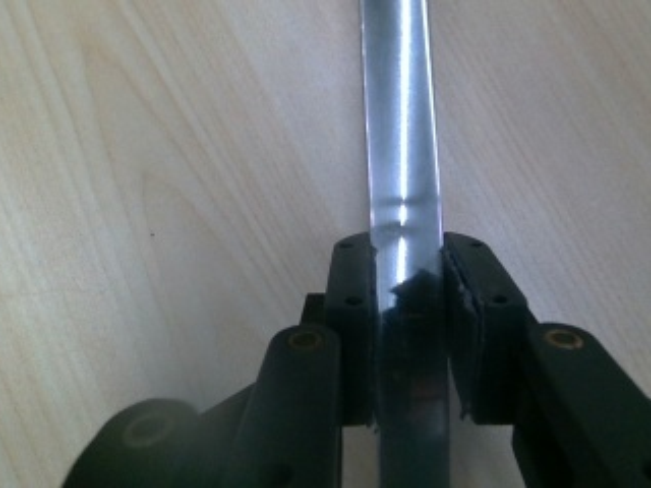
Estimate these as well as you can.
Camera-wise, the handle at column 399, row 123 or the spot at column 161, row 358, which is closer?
handle at column 399, row 123
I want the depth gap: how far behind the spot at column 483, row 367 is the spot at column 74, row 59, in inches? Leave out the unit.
2.1
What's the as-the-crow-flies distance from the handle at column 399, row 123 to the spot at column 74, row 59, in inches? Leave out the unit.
3.7
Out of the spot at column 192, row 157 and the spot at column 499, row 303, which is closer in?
spot at column 499, row 303
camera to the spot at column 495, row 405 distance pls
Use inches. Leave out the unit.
2.9
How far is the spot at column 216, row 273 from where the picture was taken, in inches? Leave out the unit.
4.7
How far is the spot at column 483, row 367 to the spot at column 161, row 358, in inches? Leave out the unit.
3.3
